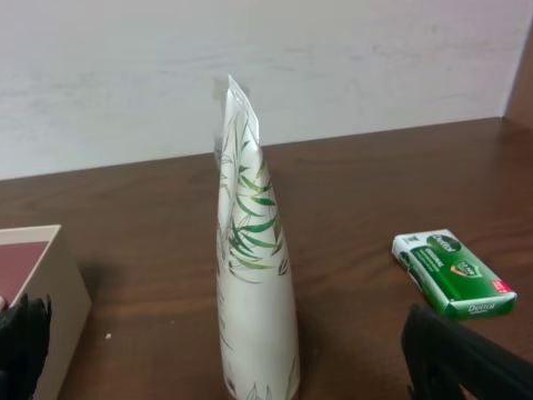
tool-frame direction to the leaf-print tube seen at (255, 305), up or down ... down
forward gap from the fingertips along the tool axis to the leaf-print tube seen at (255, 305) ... 69 mm
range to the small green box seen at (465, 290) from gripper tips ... 260 mm
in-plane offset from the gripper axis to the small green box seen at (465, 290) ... right by 184 mm / down by 107 mm
